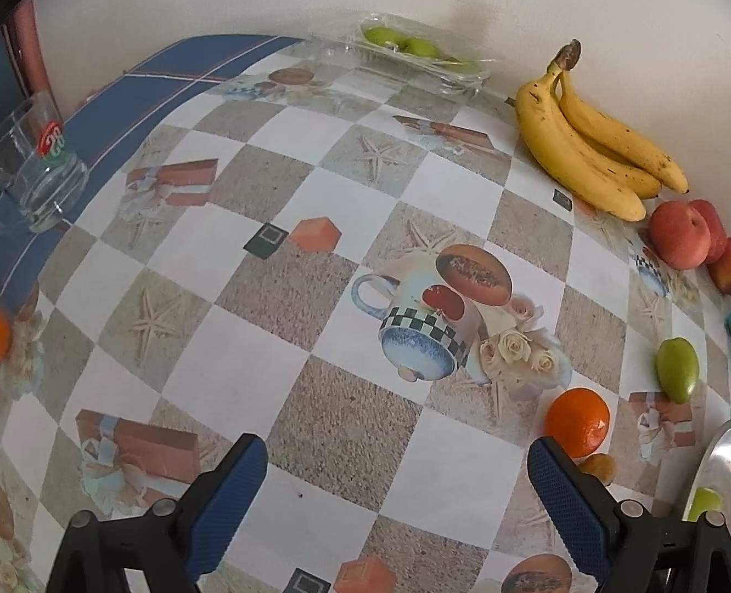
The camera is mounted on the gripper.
From where the picture was taken, the kiwi at pixel 597,466 is about 142 mm away.
As for pixel 374,84 and pixel 138,258, the farther away is pixel 374,84.
The distance between the lens and pixel 357,380 is 175 mm.
